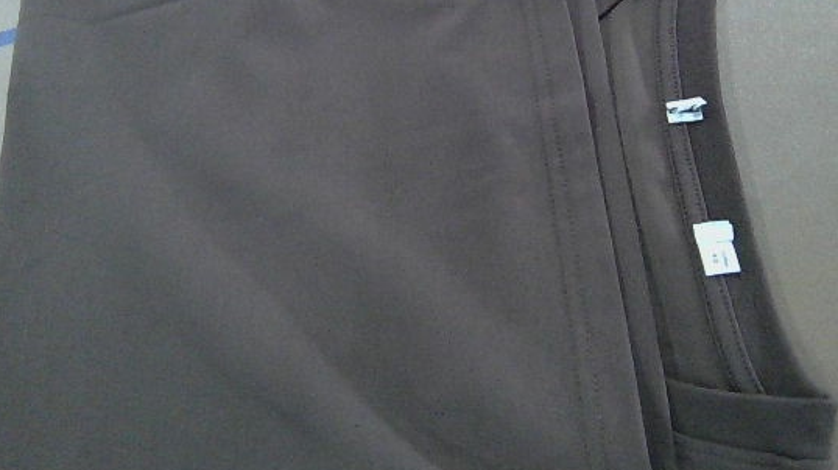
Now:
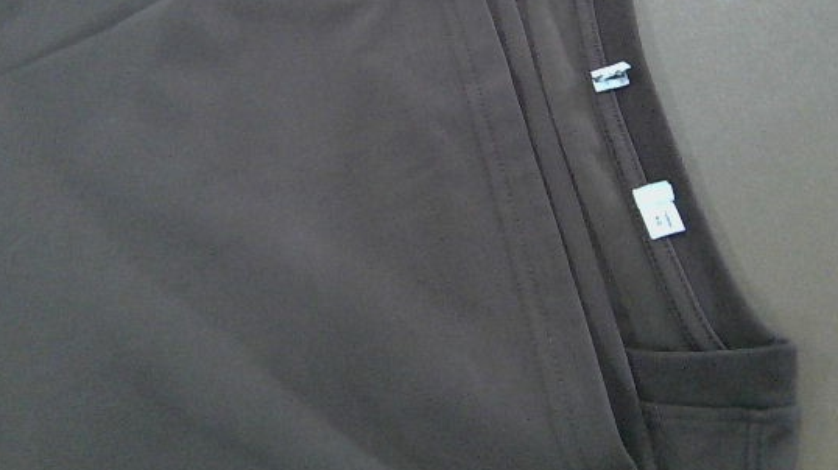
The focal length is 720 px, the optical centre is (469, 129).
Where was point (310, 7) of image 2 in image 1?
[396, 0]
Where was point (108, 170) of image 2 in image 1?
[183, 130]
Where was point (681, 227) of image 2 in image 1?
[737, 269]
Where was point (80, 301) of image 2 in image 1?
[141, 250]
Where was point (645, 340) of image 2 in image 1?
[686, 372]
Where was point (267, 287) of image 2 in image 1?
[321, 264]
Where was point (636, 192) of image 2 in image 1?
[696, 227]
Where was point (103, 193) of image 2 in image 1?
[175, 151]
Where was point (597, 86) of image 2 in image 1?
[670, 117]
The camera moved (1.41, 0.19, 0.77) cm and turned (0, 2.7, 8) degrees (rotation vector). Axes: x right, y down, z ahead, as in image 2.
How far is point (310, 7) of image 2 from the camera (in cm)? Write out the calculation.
Same point in image 1: (396, 0)
Lens distortion: small
Without the rotation = (396, 0) rotated by (0, -2.7, -8) degrees = (344, 13)
Parallax in x = 344 − 310 = 34 px
Pixels from centre = 344 − 469 = -125 px
Depth = (focal length × move right − pixels from centre × move ahead) / parallax = (720 × 1.41 − (-125) × 0.77) / 34 = (1015.2 − (-96.25)) / 34 = 1111.45 / 34 = 32.7 cm
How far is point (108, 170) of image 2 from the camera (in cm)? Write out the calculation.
Same point in image 1: (183, 130)
Lens distortion: small
Without the rotation = (183, 130) rotated by (0, -2.7, -8) degrees = (146, 173)
Parallax in x = 146 − 108 = 38 px
Pixels from centre = 146 − 469 = -323 px
Depth = (focal length × move right − pixels from centre × move ahead) / parallax = (720 × 1.41 − (-323) × 0.77) / 38 = (1015.2 − (-248.71)) / 38 = 1263.91 / 38 = 33.3 cm
